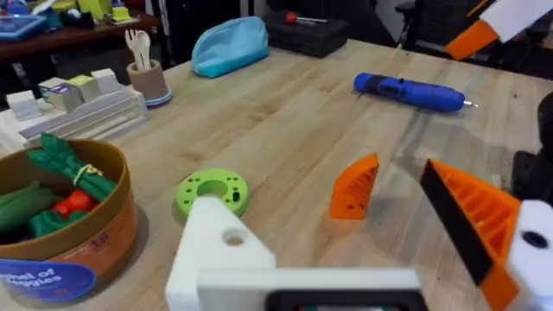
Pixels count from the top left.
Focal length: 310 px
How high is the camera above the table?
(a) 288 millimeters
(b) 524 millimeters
a
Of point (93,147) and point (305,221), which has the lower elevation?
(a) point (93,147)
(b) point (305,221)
b
